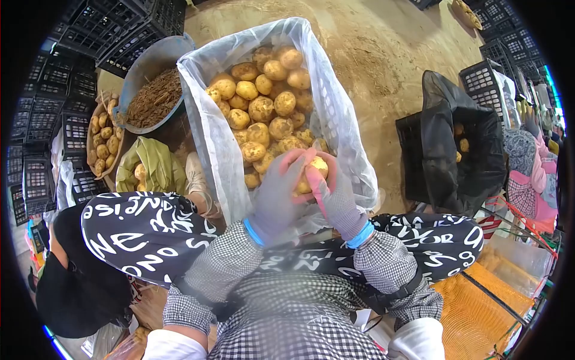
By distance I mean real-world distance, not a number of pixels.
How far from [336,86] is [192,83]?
34.2 centimetres

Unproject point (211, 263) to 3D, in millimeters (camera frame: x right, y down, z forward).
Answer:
(-128, 128, 258)

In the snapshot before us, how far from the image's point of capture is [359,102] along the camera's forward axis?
0.637m

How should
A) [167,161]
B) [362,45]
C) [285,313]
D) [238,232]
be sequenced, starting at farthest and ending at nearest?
1. [362,45]
2. [167,161]
3. [238,232]
4. [285,313]

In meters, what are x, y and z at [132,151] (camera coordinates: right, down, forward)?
(-0.563, -0.115, 0.465)

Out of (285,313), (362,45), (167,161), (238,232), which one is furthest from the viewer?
(362,45)

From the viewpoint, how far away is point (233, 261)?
27.0 cm

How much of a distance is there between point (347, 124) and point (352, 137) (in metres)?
0.030

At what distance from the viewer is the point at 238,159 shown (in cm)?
44.2

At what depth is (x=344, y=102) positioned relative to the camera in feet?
1.173

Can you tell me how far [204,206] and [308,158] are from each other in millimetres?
422

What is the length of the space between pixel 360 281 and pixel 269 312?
21.1cm

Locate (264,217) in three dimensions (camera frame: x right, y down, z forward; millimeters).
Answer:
(-45, 57, 306)

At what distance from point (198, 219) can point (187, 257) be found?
93 mm

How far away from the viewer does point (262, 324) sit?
0.654 ft

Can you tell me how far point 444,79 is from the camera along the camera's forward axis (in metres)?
0.407

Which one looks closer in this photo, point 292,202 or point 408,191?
point 292,202

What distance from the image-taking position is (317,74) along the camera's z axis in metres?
0.385

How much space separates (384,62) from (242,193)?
81.5cm

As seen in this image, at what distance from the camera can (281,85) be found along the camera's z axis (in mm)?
510

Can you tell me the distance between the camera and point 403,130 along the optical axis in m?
0.619

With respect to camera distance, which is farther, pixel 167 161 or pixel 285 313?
pixel 167 161
